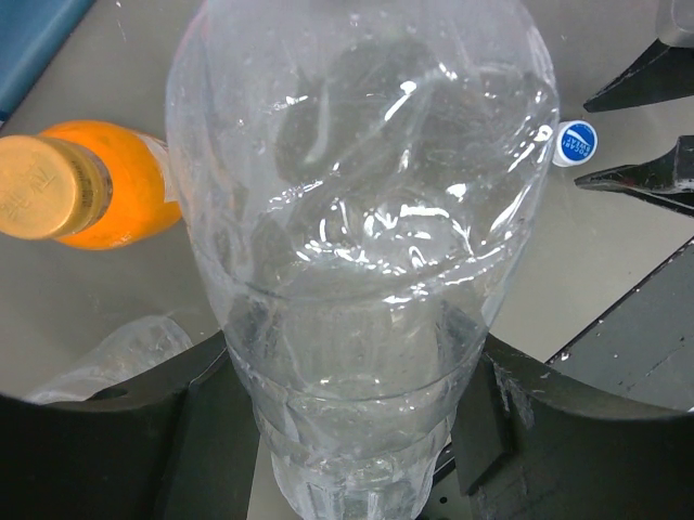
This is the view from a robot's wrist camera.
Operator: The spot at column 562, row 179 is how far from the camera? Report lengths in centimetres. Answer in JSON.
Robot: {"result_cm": 30.3}
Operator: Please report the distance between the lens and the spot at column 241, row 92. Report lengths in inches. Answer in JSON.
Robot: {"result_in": 7.0}
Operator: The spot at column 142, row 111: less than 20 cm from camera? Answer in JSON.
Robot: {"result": false}
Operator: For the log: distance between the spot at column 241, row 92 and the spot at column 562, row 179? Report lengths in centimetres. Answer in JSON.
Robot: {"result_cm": 23.5}
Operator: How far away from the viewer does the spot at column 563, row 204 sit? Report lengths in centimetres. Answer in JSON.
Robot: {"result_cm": 30.7}
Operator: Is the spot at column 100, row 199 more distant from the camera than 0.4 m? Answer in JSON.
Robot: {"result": false}
